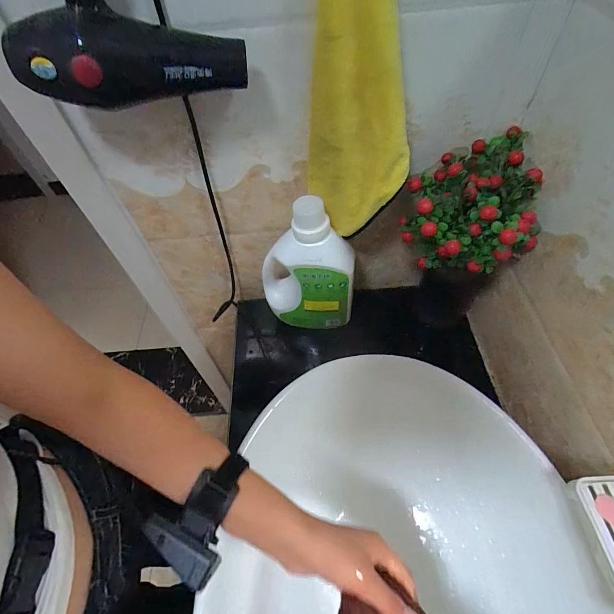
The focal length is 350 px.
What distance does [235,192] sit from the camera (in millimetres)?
568

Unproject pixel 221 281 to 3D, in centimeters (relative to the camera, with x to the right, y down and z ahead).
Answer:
(-17.6, -5.3, 73.1)

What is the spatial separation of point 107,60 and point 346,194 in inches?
12.17

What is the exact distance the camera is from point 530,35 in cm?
41.8

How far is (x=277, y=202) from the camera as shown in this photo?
23.00 inches

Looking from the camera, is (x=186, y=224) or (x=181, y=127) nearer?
(x=181, y=127)

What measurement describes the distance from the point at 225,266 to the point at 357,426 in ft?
1.278

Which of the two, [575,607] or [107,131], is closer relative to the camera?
[575,607]

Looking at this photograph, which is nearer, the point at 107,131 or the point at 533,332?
the point at 107,131

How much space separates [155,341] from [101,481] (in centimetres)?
56.2

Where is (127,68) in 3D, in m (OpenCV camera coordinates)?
(-0.184, -0.244, 0.362)

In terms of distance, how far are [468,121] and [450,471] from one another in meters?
0.493

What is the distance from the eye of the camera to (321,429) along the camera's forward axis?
531 millimetres

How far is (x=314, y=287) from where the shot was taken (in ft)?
1.968

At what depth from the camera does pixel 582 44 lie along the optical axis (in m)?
0.422

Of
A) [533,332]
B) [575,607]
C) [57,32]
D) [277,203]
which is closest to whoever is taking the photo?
[57,32]

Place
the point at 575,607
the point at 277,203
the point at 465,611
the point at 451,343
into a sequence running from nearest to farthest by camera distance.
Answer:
1. the point at 575,607
2. the point at 465,611
3. the point at 277,203
4. the point at 451,343

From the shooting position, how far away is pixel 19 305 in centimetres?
23.6

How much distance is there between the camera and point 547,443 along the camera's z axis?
0.494 m

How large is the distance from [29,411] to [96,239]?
0.434m

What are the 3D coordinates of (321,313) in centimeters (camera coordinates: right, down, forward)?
(2.8, 1.3, 65.9)

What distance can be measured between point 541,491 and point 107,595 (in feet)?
1.594

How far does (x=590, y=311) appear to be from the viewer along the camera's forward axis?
404mm
